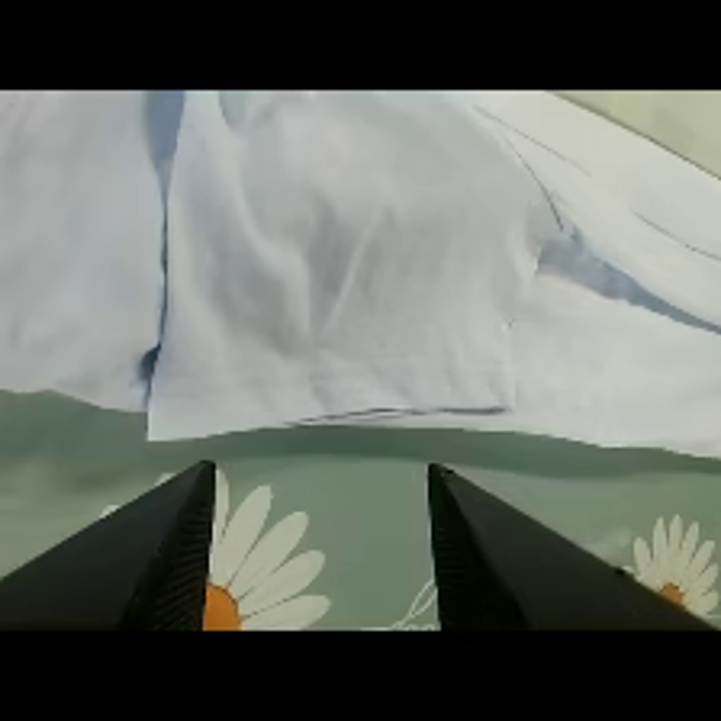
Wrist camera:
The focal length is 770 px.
Would the surface at 127,127 be farther from the viewpoint than the surface at 384,555? Yes or no? -> No.
The surface at 246,432 and the surface at 477,214: which one is nearer to the camera? -> The surface at 246,432.
I'd like to know the distance between the surface at 246,432 and the surface at 281,374. No need to be exact. -> Roughly 27 mm.
From the camera, how far is the surface at 471,140? No need to be exact. -> Roughly 359 mm.
i need the depth for the surface at 281,374
No need to be exact. -> Roughly 305 mm.
In this picture, how far from the camera is the surface at 85,423? No need to be exact. -> Roughly 260 mm.
